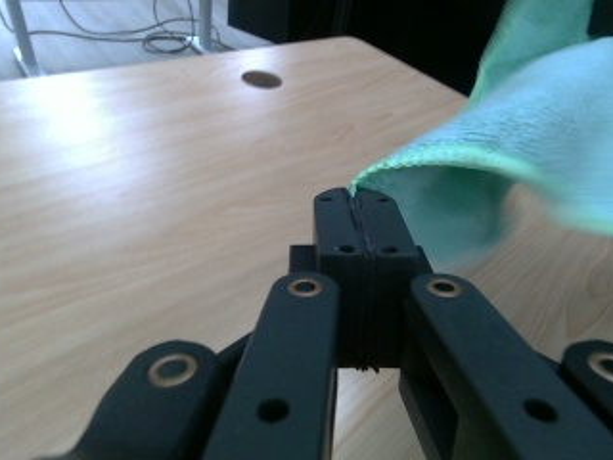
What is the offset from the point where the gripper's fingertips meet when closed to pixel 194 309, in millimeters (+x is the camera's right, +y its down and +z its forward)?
(-82, 46, 144)

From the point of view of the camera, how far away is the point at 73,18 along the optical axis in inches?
78.36

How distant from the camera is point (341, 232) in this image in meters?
0.09

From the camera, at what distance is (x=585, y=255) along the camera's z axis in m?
0.35

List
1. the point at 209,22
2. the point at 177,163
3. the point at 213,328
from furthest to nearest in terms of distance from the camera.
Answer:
the point at 209,22, the point at 177,163, the point at 213,328

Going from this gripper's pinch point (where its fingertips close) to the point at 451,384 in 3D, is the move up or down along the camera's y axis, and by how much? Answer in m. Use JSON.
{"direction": "down", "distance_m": 0.021}

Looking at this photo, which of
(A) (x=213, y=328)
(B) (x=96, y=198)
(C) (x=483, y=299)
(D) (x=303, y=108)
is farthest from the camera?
(D) (x=303, y=108)

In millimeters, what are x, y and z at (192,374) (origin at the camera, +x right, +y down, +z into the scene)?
(-17, 21, 62)

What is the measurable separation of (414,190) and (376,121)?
0.34 m

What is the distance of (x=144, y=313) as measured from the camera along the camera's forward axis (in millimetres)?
248

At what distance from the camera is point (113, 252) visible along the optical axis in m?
0.28

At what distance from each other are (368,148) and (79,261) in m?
0.28

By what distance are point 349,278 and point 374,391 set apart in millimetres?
171

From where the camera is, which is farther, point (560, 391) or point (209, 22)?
point (209, 22)

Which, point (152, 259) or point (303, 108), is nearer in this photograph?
point (152, 259)

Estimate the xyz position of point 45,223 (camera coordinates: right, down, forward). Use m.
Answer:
(-0.176, -0.005, 0.286)

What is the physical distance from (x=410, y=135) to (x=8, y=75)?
67.96 inches

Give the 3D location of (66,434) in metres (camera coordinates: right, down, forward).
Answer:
(-0.111, 0.094, 0.196)

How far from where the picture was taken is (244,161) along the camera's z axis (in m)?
0.37

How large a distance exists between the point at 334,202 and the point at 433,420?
0.206 feet

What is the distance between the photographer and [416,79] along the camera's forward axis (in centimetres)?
59.0

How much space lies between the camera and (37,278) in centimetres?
25.4

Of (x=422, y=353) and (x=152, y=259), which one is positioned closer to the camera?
(x=422, y=353)

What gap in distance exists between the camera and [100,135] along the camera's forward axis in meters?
0.37

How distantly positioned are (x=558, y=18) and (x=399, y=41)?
1307mm

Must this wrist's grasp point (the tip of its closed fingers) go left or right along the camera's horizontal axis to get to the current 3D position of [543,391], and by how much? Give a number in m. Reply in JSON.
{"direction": "right", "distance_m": 0.016}

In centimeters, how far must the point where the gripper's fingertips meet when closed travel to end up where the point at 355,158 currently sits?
30.9
